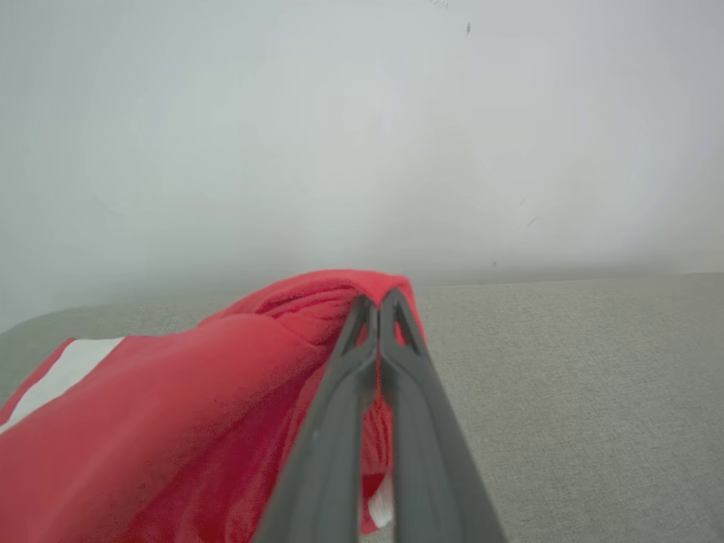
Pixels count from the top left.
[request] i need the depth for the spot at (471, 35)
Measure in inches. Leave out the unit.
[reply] 13.2
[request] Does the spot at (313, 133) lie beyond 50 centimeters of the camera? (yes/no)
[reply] no
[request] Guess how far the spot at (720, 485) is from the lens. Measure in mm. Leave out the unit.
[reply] 275
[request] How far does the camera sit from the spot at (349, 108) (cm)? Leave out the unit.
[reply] 37.3
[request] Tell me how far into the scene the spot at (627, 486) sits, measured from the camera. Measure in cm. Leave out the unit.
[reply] 27.0
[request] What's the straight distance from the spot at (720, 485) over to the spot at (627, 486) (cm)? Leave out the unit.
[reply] 8.5
